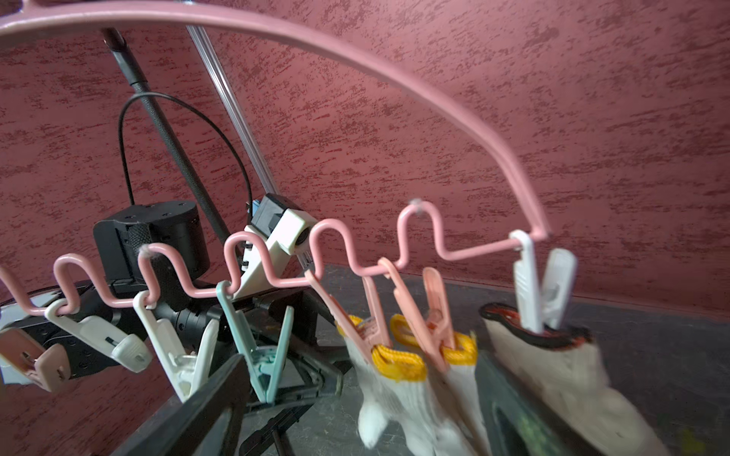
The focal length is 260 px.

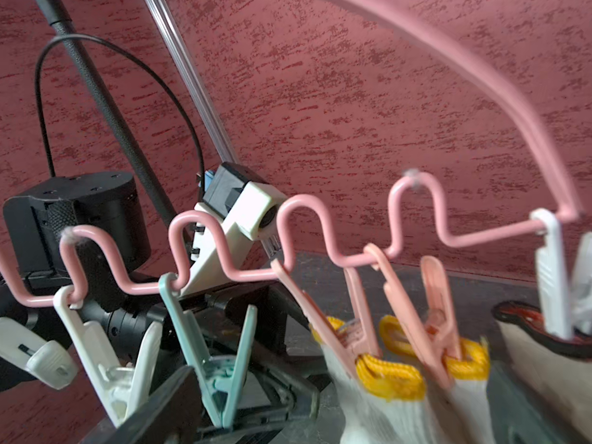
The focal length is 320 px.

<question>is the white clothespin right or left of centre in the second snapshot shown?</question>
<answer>left</answer>
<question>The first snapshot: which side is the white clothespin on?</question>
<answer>left</answer>
